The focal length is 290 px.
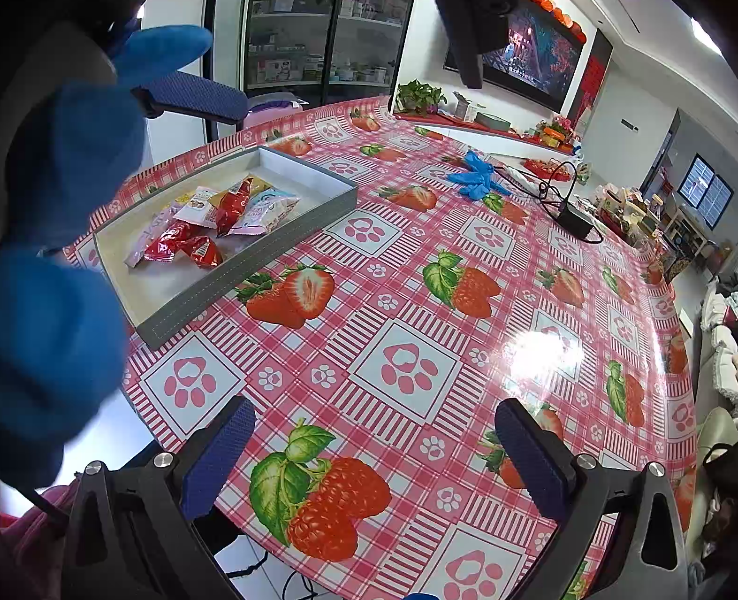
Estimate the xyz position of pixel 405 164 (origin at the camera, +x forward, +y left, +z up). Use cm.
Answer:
(47.8, -6.5, 24.4)

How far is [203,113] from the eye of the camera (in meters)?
0.090

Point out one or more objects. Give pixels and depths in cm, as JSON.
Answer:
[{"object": "grey tray", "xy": [247, 260], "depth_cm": 25.3}, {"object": "table", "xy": [417, 323], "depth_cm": 25.1}]

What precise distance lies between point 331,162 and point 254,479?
45.1 cm

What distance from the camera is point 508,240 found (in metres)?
0.369

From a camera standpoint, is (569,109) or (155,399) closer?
(155,399)

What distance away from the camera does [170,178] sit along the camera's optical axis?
0.318m

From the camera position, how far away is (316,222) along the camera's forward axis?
0.308 metres

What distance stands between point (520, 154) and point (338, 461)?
3.047m

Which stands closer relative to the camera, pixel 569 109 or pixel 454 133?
pixel 454 133

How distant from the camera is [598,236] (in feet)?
1.553

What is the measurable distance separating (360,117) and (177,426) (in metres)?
0.685

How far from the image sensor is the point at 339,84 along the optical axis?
1.335m

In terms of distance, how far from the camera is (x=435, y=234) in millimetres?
344

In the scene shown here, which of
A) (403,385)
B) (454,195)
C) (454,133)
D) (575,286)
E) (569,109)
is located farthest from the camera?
(569,109)

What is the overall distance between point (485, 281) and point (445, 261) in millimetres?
51

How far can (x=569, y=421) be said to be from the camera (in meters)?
0.203

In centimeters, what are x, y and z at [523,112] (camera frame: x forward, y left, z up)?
(221.6, -157.9, 197.0)
